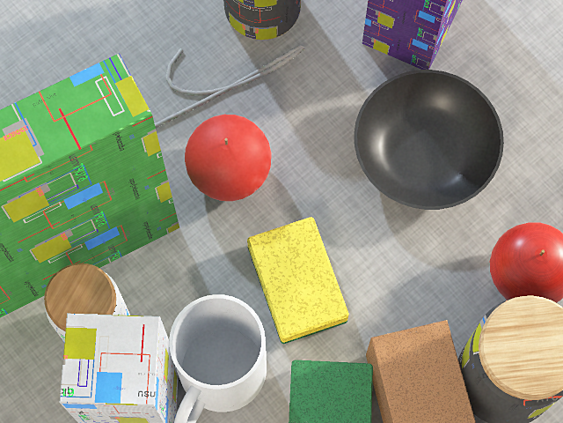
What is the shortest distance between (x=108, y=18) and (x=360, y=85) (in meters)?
0.252

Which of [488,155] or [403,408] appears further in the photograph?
[488,155]

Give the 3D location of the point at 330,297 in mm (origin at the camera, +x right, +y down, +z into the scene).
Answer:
(43, 76, 1160)

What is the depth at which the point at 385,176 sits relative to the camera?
3.971 feet

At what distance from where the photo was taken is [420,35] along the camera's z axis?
119.3 cm

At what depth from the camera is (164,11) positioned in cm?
127.5

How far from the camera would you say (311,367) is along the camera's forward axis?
3.702ft

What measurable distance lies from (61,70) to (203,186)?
199 millimetres

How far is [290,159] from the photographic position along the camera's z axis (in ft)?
4.028

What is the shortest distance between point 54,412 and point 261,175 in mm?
276

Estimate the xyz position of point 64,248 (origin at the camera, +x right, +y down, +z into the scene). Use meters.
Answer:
(-0.182, 0.031, 1.102)

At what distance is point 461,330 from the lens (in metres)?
1.178

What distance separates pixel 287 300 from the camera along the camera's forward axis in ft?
3.803

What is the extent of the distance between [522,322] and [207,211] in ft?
1.059

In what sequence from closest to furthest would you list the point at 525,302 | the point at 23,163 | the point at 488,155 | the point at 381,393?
the point at 23,163
the point at 525,302
the point at 381,393
the point at 488,155

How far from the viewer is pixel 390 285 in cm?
119.0

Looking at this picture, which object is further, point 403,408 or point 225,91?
point 225,91
